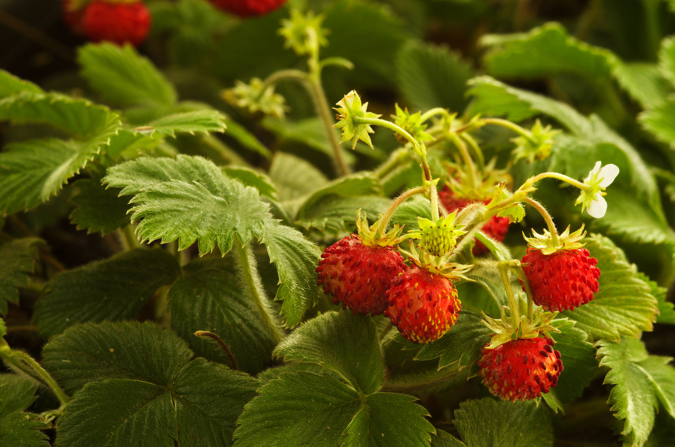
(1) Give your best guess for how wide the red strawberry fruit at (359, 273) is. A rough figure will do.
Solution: Maybe 1 cm.
